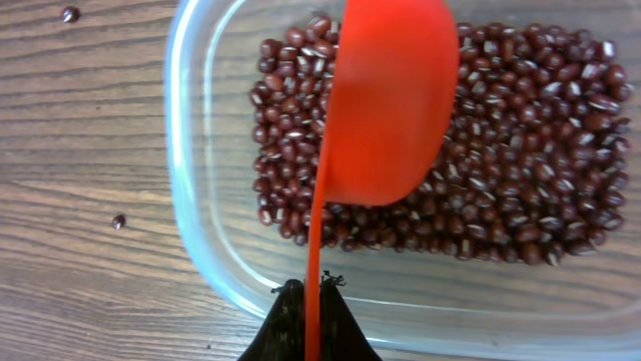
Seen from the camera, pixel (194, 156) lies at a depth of 17 cm.
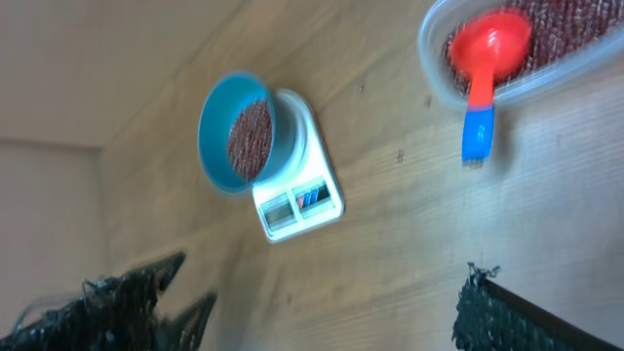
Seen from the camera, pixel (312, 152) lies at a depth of 46 cm.
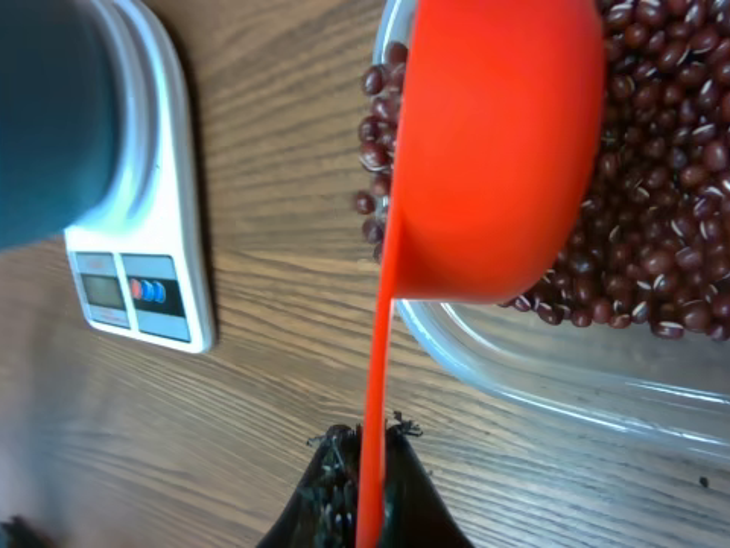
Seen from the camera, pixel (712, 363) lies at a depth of 15 cm.
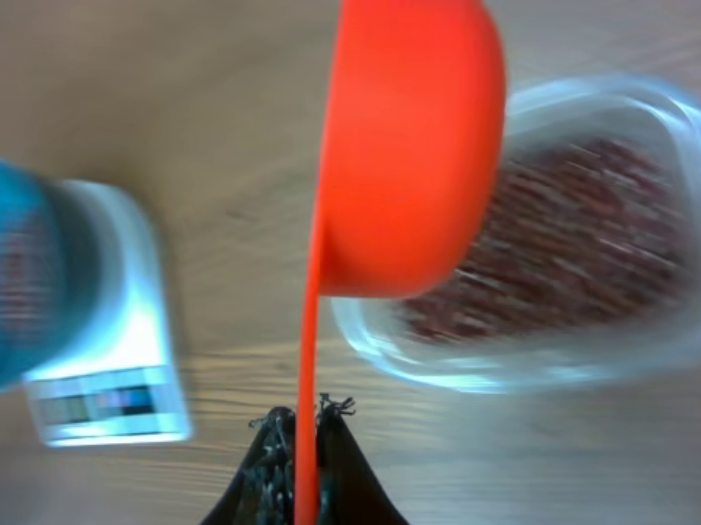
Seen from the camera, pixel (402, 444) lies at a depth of 30 cm.
